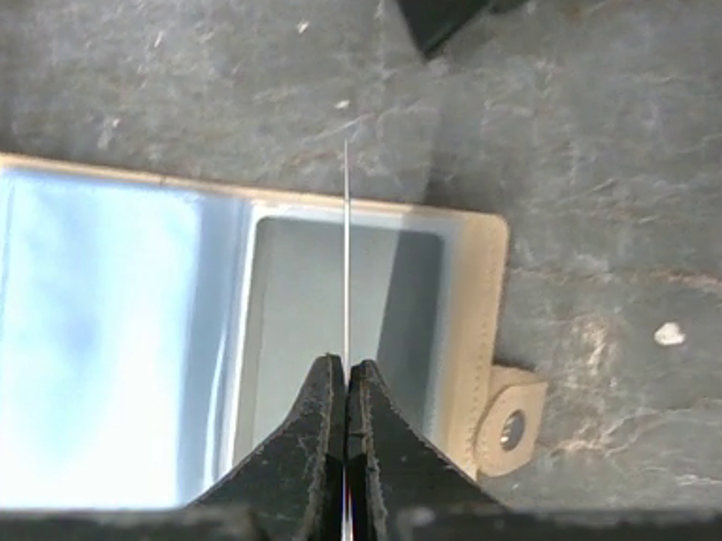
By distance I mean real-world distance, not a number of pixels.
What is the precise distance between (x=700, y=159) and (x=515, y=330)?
0.226 feet

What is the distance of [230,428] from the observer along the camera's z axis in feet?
0.699

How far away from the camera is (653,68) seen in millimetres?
205

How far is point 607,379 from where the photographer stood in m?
0.206

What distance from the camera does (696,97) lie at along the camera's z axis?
20.3 cm

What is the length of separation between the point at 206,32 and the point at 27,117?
0.063m

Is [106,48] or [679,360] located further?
[106,48]

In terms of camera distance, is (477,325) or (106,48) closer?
(477,325)

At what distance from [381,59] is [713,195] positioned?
100 mm

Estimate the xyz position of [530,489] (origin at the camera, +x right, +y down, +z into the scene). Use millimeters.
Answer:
(49, 63, 209)

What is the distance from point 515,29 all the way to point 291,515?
17.1cm

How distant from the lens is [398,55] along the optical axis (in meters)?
0.214

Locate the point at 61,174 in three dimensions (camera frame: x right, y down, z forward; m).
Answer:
(-0.082, -0.026, 0.203)

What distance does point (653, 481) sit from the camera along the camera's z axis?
0.671 feet

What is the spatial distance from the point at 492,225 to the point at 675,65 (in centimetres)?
6.6

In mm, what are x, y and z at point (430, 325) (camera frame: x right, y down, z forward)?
(19, 15, 206)

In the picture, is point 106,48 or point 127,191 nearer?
point 127,191

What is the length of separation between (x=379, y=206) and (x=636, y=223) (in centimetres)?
7.2

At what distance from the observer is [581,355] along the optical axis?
20.7 centimetres

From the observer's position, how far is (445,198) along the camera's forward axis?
213 mm

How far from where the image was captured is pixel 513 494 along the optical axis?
0.689 ft
